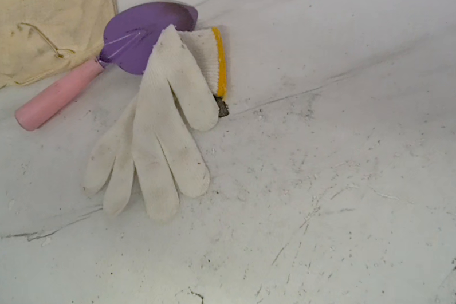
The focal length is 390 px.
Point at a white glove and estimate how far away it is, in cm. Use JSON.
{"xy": [150, 146], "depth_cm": 36.3}
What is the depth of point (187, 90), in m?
0.373
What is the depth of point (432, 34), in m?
0.361
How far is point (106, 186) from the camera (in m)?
0.376
